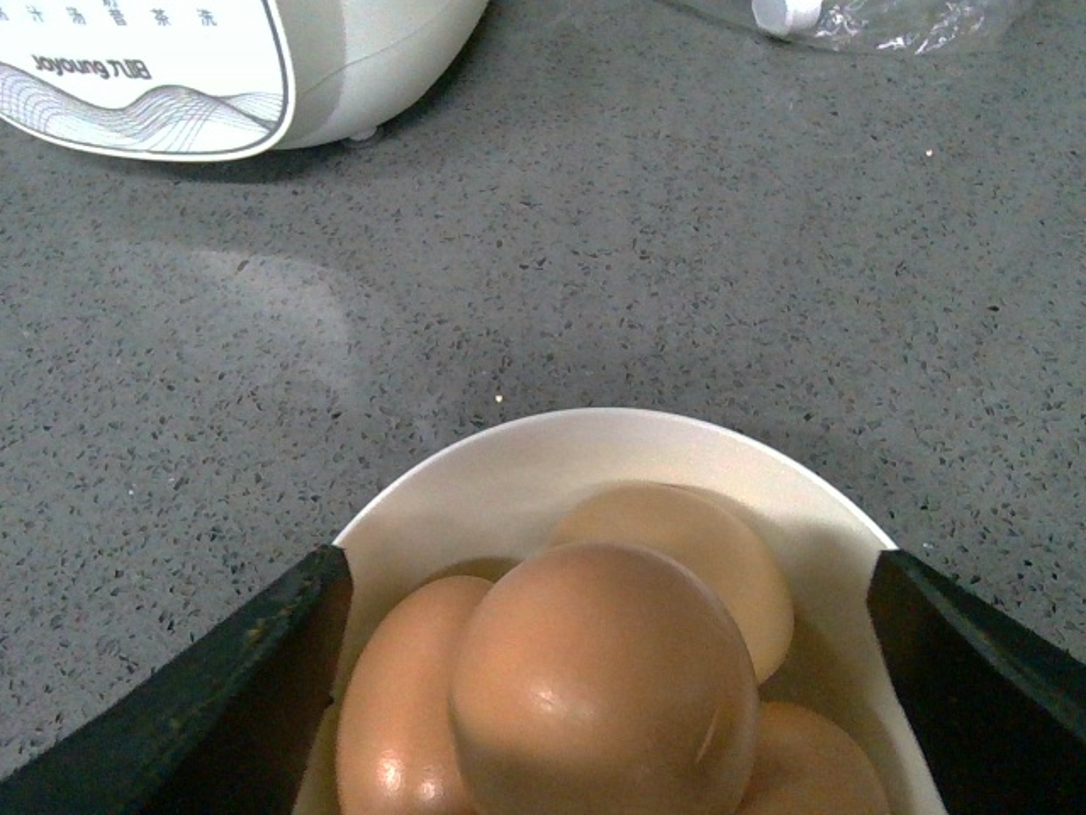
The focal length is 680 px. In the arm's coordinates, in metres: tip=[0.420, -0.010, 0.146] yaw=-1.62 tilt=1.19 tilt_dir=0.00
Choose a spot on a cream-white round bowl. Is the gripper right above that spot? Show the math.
Cream-white round bowl: at (511, 449)
Where the gripper would land: (597, 567)
Offset right in the image ~ -0.017 m
Offset up in the image ~ 0.036 m
Image right, in the arm's axes = (cos(yaw), sin(yaw)) = (cos(-1.62), sin(-1.62)) = (-0.049, -0.999)
Image up, in the arm's axes = (-sin(yaw), cos(yaw)) = (0.999, -0.049)
Move = offset right * image right + offset up * image up = -0.017 * (-0.049, -0.999) + 0.036 * (0.999, -0.049) = (0.037, 0.015) m
New position = tip + move = (0.420, -0.010) + (0.037, 0.015) = (0.457, 0.005) m
Distance to move = sqrt(0.037**2 + 0.015**2) = 0.040 m
Lined up (within 0.02 m)? 0.040 >= 0.02, so no
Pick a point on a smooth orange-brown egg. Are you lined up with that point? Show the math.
Smooth orange-brown egg: at (603, 681)
Where the gripper would land: (597, 567)
Offset right in the image ~ 0.000 m
Offset up in the image ~ -0.020 m
Image right, in the arm's axes = (cos(yaw), sin(yaw)) = (cos(-1.62), sin(-1.62)) = (-0.049, -0.999)
Image up, in the arm's axes = (-sin(yaw), cos(yaw)) = (0.999, -0.049)
Move = offset right * image right + offset up * image up = 0.000 * (-0.049, -0.999) + (-0.020) * (0.999, -0.049) = (-0.020, 0.001) m
New position = tip + move = (0.420, -0.010) + (-0.020, 0.001) = (0.400, -0.009) m
Distance to move = sqrt((-0.020)**2 + 0.001**2) = 0.02002 m
Lined up (within 0.02 m)? 0.02002 >= 0.02, so no
